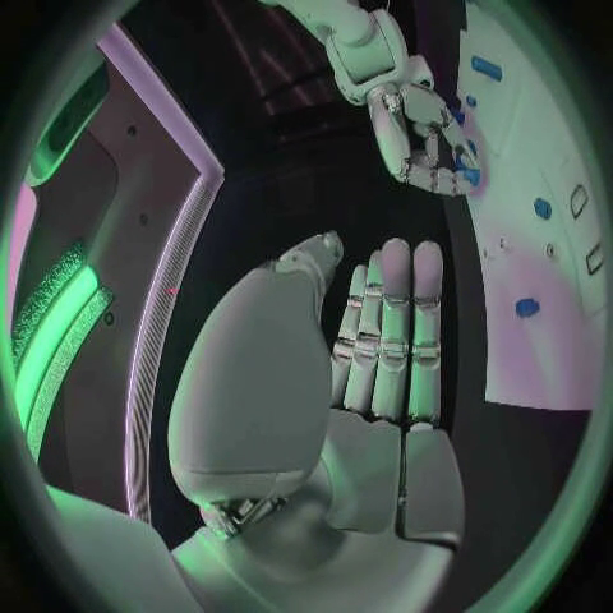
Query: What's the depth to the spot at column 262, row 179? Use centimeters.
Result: 111 cm
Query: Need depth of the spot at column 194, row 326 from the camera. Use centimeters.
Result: 84 cm
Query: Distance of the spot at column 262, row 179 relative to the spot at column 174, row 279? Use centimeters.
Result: 84 cm
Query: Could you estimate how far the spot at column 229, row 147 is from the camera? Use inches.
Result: 50 in
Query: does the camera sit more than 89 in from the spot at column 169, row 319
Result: no
